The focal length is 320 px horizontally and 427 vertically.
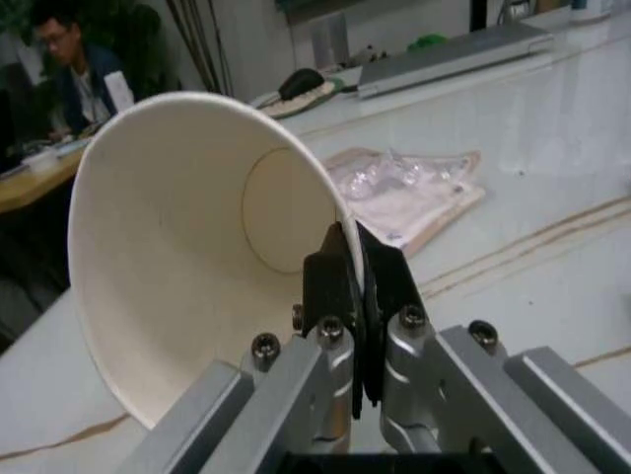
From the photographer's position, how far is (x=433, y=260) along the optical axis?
238 mm

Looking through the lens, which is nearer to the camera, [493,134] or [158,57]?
[493,134]

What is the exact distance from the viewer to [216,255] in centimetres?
19.1

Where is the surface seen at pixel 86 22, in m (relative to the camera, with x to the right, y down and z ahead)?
(-1.421, -1.007, 1.983)

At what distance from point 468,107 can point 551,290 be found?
28.7 centimetres

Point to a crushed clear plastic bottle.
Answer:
(404, 192)

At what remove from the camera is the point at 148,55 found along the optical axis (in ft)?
7.814

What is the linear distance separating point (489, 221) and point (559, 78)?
0.282 meters

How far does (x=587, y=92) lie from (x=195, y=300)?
45.0cm

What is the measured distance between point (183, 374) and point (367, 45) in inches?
96.42

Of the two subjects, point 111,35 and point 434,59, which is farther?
point 111,35

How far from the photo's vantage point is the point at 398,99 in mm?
529

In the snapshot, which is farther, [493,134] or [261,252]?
[493,134]

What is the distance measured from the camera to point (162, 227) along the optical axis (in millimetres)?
170

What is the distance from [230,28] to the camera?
2.438 m

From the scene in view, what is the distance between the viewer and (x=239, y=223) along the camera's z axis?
19.1 cm

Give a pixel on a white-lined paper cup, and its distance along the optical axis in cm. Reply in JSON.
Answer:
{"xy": [188, 247], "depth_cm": 18.1}

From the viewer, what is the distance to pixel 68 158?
3.987 feet

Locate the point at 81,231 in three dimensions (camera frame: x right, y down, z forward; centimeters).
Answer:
(-10.6, -0.2, 14.5)

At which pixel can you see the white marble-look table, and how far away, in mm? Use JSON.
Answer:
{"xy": [532, 197], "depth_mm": 258}
